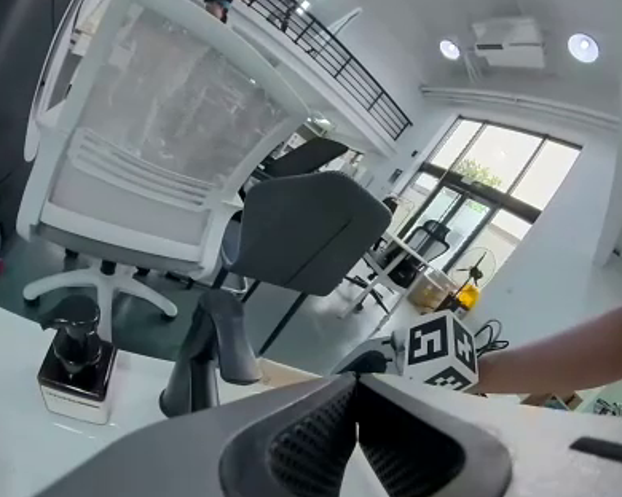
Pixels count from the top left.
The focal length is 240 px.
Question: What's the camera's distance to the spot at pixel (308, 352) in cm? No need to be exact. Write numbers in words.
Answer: One hundred thirty centimetres.

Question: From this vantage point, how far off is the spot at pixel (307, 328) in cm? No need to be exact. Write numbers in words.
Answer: One hundred forty-nine centimetres.

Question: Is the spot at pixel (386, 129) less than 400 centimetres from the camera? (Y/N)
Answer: N.

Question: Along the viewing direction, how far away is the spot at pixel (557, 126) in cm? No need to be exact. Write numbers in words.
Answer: Two hundred ninety-five centimetres.

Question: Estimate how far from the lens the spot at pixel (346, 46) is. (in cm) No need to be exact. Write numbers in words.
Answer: Four hundred fifty-one centimetres.

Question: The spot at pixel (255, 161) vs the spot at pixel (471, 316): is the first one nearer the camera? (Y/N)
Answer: Y.

